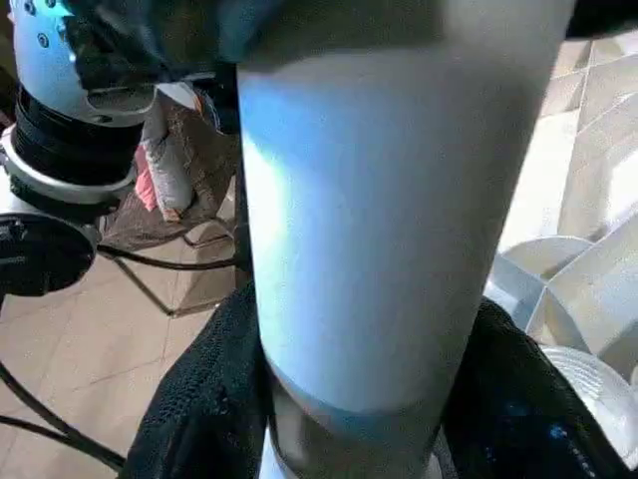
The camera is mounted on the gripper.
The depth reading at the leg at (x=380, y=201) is 2 in.
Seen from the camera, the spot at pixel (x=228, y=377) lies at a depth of 3 in.
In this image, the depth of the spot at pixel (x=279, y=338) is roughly 3 in.
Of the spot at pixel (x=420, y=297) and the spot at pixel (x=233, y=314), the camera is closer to the spot at pixel (x=420, y=297).
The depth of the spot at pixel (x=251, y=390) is 3 in.
